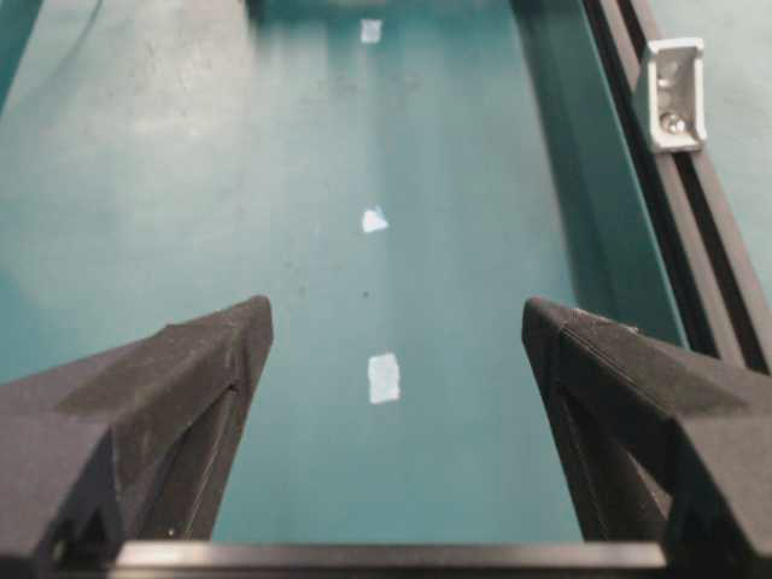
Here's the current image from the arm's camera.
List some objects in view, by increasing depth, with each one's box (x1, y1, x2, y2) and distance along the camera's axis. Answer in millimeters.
white tape piece: [368, 352, 400, 404]; 265 mm
silver metal bracket: [633, 39, 707, 153]; 276 mm
white tape piece: [362, 206, 388, 234]; 306 mm
white tape piece: [361, 19, 382, 45]; 377 mm

